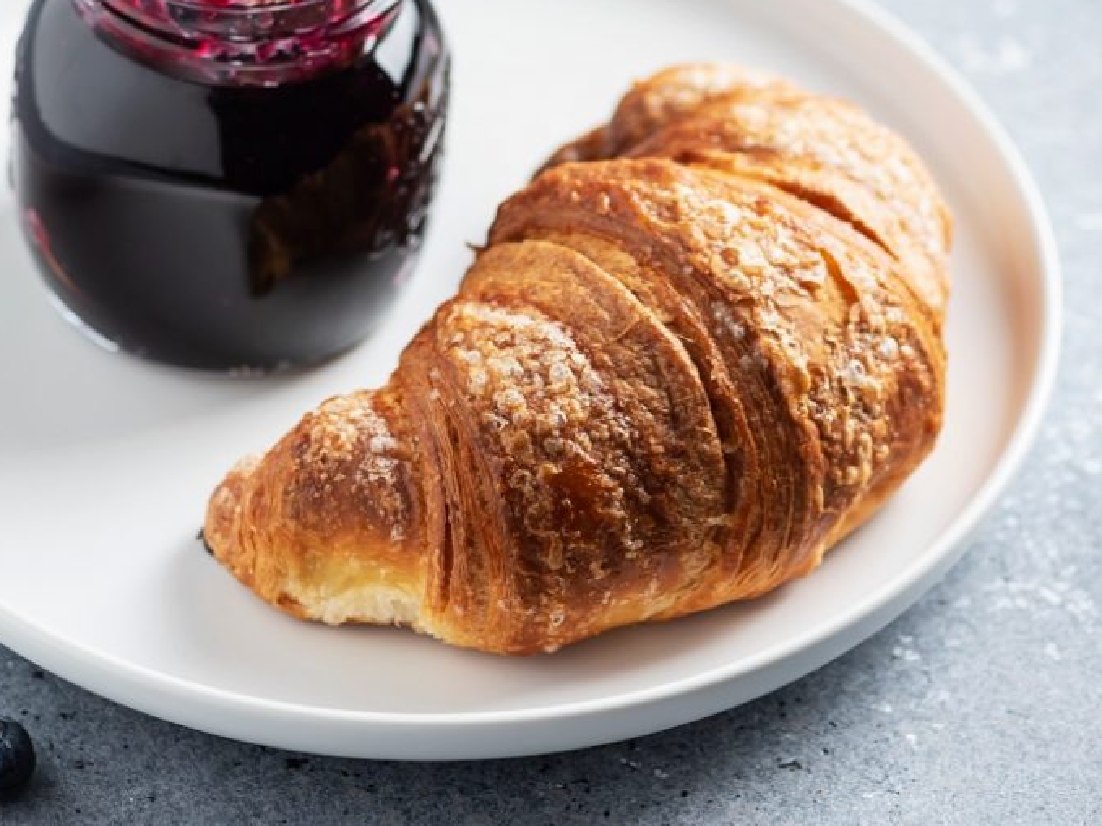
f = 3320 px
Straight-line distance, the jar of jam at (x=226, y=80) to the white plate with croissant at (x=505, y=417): 7.4cm.
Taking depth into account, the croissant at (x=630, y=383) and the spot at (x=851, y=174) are 6.5cm apart.
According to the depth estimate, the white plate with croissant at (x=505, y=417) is 51.5cm from the camera.
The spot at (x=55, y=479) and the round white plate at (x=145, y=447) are 1.7cm apart.
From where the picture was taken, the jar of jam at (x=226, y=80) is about 54.0cm away.
